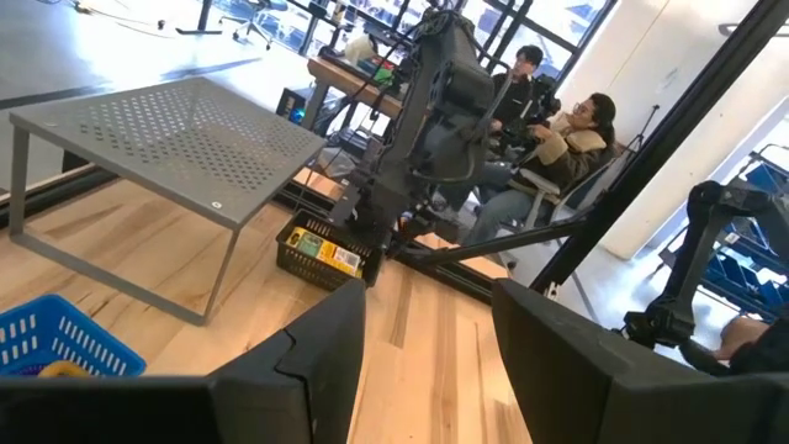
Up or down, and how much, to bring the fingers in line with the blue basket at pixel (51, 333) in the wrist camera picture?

Down 15.5 cm

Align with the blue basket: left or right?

Left

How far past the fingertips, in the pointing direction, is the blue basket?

20.0 cm

